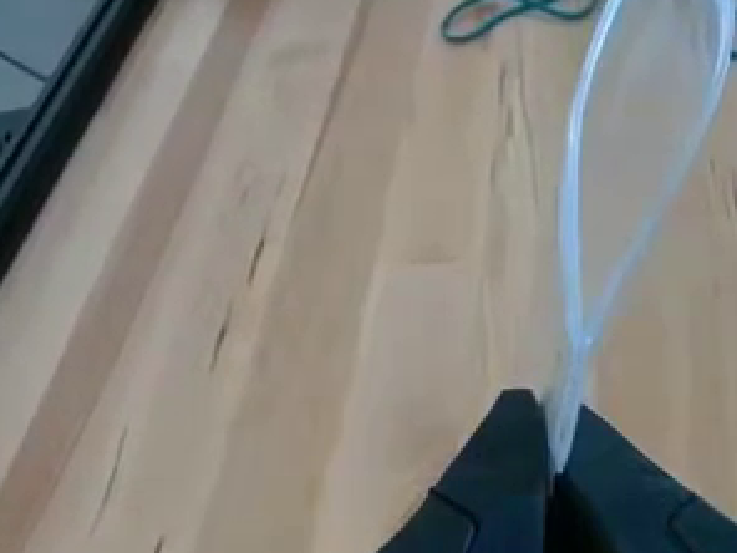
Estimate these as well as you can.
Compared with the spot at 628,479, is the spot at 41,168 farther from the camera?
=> Yes.
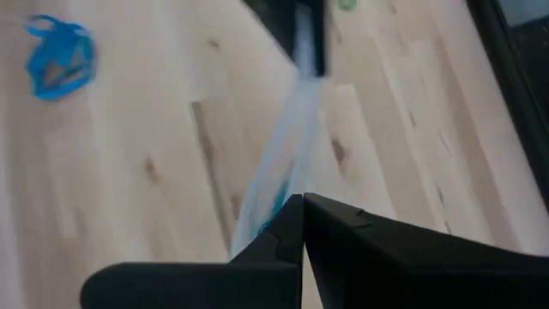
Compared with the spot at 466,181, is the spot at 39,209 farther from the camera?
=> No.
